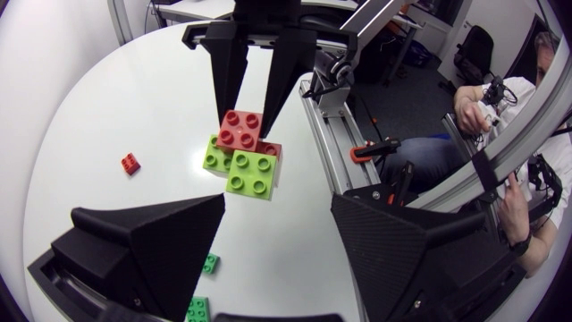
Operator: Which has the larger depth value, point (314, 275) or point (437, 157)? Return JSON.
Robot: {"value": "point (437, 157)"}
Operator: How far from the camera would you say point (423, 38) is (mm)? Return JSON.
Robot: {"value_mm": 2144}
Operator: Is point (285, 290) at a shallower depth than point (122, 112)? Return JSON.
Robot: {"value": true}
